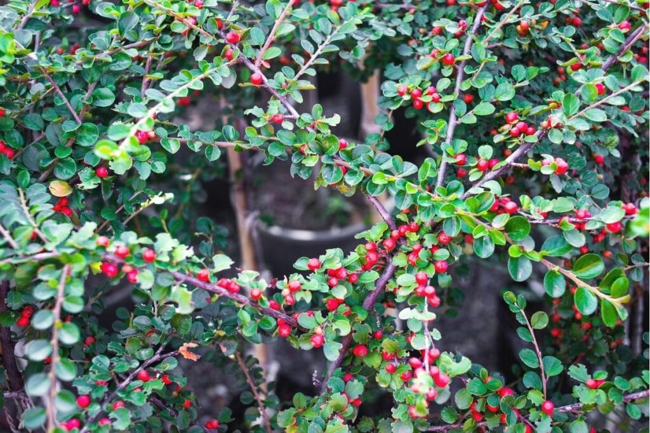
(1) Which has the lower depth value, the thin twig @ (367, 307) or the plastic nursery pot @ (302, 243)?
Solution: thin twig
(2) Give the true size of the cluster of red berries @ (418, 95) along its longest axis. Use inches. Number only.
Solution: 1.7
(3) Tell me how wide the thin twig @ (367, 307) is. Use inches. Number only.
Solution: 0.3
(4) what is distance of the cluster of red berries @ (418, 95) to the camera
Use inches. Number only.
Solution: 35.7
